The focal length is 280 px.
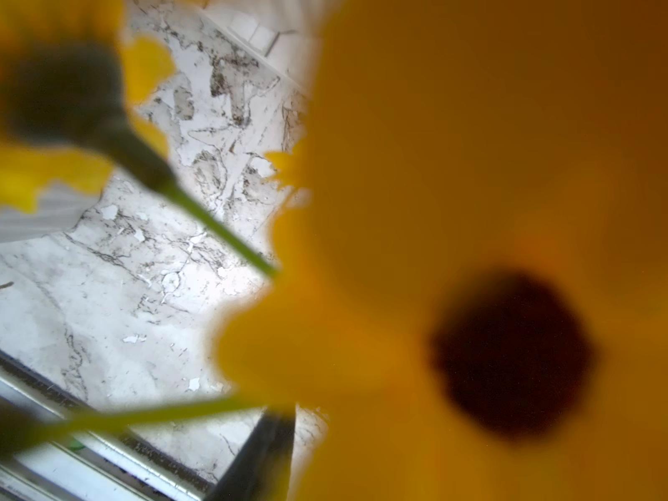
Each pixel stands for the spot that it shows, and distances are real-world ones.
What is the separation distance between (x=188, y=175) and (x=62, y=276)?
88 millimetres

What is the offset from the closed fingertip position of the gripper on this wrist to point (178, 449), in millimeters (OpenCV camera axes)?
(-98, 62, 78)

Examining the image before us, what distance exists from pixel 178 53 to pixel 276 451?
0.562 ft

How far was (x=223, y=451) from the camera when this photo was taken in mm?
174

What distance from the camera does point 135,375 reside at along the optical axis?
0.548 ft

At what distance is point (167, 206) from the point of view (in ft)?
0.508

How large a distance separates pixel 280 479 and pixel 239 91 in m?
0.158

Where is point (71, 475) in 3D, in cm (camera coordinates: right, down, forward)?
(-15.5, 12.4, 17.2)

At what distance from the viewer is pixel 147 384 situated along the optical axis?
0.551 feet

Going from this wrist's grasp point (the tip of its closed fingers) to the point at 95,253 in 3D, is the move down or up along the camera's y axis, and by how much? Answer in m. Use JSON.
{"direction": "up", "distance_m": 0.049}

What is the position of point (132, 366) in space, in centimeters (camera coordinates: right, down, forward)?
(-11.6, 6.3, 16.7)

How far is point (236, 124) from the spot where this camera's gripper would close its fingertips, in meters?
0.136

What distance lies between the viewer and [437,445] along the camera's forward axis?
0.071 m

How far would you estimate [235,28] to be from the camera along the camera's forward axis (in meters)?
0.130

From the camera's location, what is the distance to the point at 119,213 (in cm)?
15.5

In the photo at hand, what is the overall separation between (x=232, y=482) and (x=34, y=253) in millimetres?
175

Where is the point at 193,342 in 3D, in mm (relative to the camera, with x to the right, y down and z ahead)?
(-81, 49, 165)

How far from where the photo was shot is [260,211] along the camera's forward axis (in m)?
0.156

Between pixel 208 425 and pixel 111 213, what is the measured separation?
0.413ft

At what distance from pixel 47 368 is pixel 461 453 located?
219 millimetres

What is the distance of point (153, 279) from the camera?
0.524 ft

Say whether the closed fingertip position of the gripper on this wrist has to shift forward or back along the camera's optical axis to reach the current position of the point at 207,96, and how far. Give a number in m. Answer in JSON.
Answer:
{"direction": "forward", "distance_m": 0.052}
